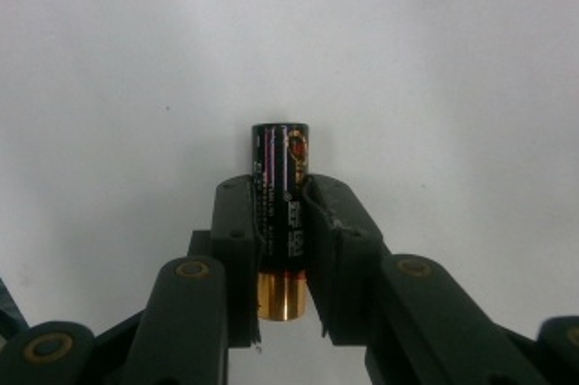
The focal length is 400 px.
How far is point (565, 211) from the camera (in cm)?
10.9
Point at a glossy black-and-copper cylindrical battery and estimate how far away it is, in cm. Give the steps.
Pixel: (280, 138)
Opposite edges: (280, 124), (280, 320)
Span in pixels = 320 − 124 = 196 px
Real span ≈ 4.5 cm
Distance = focal length × real span / span in pixels = 400 × 4.5 / 196 = 9.2 cm
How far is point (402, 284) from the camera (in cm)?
6.7
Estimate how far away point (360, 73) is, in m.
0.104
